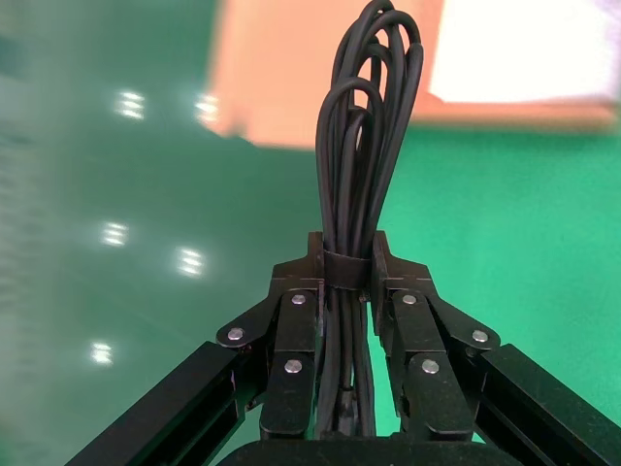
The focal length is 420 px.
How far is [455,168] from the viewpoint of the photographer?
1.236ft

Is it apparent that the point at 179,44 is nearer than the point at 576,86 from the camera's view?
No

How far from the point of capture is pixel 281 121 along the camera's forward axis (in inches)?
18.01

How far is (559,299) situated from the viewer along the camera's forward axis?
0.329 meters

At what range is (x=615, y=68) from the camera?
302 mm

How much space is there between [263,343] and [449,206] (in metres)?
0.308

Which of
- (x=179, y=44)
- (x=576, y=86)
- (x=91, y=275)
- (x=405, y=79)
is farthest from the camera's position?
(x=91, y=275)

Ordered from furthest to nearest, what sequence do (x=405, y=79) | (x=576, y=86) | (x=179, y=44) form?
(x=179, y=44) → (x=576, y=86) → (x=405, y=79)

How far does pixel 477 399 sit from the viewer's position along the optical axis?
4.05 inches

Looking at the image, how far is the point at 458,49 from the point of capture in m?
0.369

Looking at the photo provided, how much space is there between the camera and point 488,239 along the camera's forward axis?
36.1 cm

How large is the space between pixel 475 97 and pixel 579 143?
0.297ft

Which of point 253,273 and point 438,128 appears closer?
point 438,128

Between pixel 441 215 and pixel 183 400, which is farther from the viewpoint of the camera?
pixel 441 215

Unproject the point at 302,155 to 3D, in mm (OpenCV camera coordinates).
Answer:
(-9, -87, 477)

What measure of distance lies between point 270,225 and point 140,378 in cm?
39.6

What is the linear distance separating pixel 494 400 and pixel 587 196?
0.285m

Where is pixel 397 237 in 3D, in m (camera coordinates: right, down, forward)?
(0.085, 0.004, 0.412)

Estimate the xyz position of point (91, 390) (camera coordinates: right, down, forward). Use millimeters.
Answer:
(-423, 305, 822)

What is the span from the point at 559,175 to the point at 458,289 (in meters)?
0.126

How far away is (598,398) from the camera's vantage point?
313mm

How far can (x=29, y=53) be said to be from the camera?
3.124ft

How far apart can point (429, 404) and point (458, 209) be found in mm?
317
